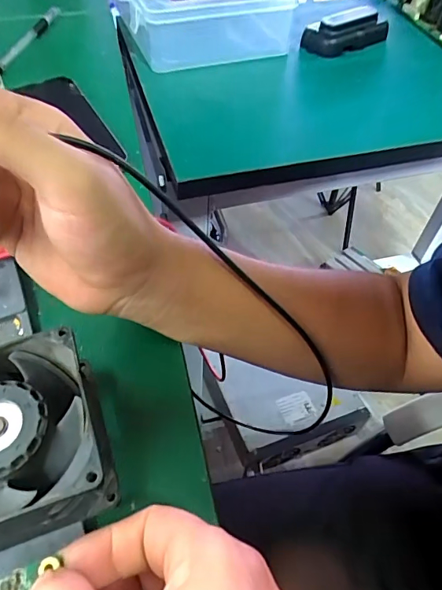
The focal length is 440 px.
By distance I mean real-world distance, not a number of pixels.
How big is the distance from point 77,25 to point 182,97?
16.8 centimetres

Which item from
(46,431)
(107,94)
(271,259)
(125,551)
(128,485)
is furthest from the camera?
(271,259)

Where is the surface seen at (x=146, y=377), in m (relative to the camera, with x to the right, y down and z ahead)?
(-0.042, 0.047, 0.246)

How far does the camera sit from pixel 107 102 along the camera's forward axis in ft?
1.536

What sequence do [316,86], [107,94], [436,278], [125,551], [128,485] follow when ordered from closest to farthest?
[125,551]
[128,485]
[436,278]
[107,94]
[316,86]

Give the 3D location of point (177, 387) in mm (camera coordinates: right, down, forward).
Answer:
(-24, 51, 242)

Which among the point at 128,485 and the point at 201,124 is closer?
the point at 128,485

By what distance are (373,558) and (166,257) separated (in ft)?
1.100

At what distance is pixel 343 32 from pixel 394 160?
0.661ft

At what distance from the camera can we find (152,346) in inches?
10.12

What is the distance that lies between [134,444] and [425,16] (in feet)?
2.107

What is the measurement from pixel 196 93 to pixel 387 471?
44.2 cm

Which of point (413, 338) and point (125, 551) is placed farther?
point (413, 338)

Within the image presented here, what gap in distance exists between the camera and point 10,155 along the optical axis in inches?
6.22

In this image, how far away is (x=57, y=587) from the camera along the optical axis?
0.128 m

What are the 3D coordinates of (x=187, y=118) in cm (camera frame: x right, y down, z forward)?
(-3.7, -19.3, 49.3)

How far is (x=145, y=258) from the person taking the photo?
0.662 feet

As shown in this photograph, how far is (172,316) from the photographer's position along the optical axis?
236mm

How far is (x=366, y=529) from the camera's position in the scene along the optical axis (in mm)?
389

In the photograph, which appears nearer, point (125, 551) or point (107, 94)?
point (125, 551)

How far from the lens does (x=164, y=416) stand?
0.759 feet

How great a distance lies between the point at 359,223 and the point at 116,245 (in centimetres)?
138.6

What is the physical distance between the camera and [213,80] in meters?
0.507
